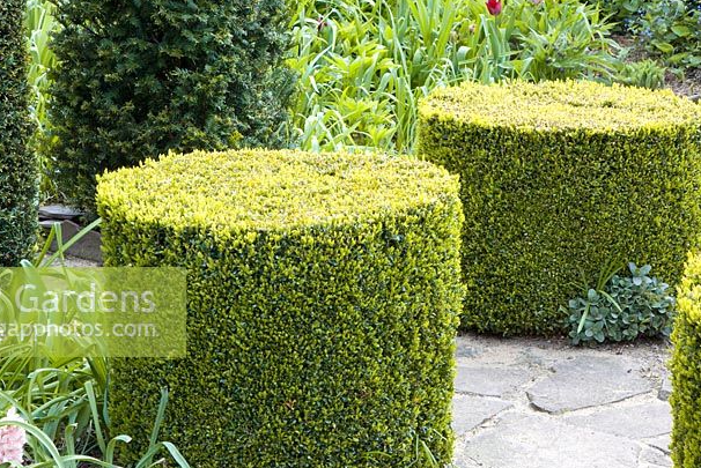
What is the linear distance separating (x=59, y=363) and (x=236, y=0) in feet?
6.11

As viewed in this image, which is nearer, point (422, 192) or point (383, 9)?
point (422, 192)

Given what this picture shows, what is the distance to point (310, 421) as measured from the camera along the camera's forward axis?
3250 millimetres

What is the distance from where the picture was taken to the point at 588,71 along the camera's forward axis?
7670 mm

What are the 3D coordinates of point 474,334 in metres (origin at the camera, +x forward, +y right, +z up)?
(5.14, 0.59, -0.48)

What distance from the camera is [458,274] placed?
3646 millimetres

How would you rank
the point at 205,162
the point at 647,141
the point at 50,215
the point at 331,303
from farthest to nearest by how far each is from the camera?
the point at 50,215
the point at 647,141
the point at 205,162
the point at 331,303

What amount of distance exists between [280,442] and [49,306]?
1255 mm

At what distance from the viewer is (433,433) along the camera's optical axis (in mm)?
3577

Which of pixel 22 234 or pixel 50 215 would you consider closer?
pixel 22 234

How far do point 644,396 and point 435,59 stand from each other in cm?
339

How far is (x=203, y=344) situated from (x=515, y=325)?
2185mm

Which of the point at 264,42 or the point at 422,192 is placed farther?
the point at 264,42

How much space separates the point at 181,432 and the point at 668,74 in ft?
19.7

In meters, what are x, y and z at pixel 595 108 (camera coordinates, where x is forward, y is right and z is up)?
(5.22, 1.18, 0.61)

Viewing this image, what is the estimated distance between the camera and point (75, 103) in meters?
5.00

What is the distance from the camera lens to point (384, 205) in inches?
132

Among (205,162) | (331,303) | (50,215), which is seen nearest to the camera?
(331,303)

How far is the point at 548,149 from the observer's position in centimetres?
479

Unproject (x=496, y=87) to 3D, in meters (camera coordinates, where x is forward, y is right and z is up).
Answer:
(5.62, 0.76, 0.76)

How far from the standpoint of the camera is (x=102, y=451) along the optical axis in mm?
3520

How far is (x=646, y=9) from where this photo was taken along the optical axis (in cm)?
853

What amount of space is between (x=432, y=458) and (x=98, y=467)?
110cm
